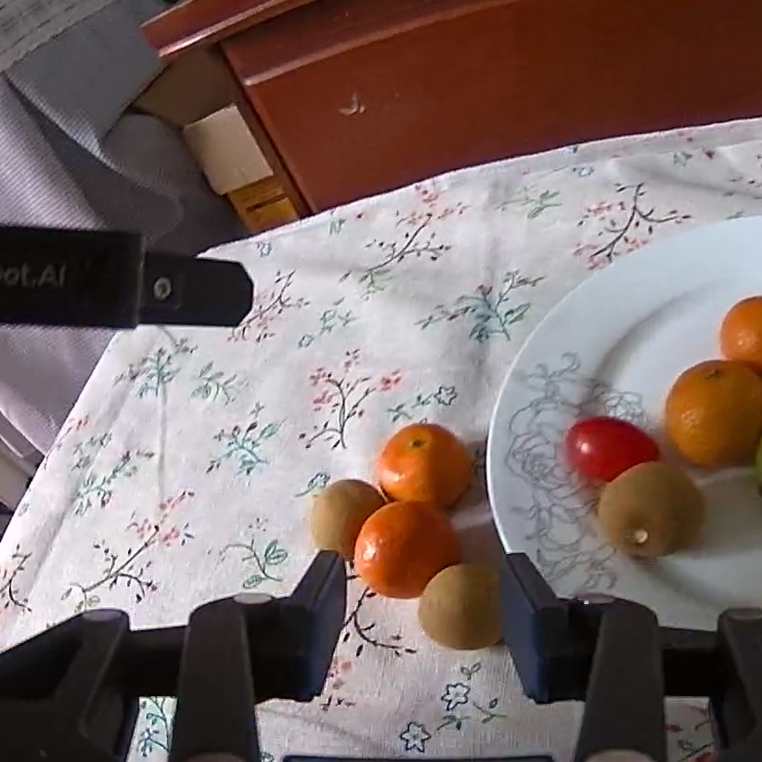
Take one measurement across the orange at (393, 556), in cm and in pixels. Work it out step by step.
True size ≈ 3.3 cm
Edge pixels: (364, 581), (443, 515)
Size in pixels = sqrt((443 - 364)^2 + (581 - 515)^2) = 103 px
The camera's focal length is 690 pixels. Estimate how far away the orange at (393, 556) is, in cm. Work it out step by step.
Distance from the camera = focal length * true size / size in pixels = 690 * 3.3 / 103 = 22.1 cm
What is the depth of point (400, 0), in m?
0.305
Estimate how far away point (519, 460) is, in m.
0.229
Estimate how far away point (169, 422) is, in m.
0.352
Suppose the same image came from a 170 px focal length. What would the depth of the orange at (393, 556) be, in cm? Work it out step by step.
Distance from the camera = focal length * true size / size in pixels = 170 * 3.3 / 103 = 5.4 cm
